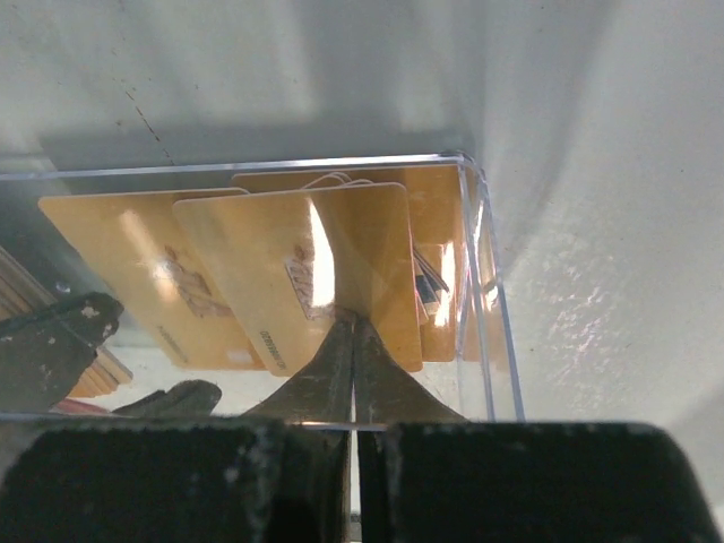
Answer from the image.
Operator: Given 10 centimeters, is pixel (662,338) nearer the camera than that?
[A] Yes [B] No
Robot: [B]
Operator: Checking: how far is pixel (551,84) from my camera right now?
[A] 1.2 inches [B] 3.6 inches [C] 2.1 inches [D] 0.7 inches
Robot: [B]
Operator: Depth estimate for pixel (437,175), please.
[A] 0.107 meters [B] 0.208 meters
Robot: [A]
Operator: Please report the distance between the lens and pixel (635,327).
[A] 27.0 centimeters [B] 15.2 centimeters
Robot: [B]
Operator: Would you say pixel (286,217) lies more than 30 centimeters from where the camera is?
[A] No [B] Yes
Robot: [A]
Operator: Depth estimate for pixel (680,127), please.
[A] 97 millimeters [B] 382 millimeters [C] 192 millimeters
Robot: [A]
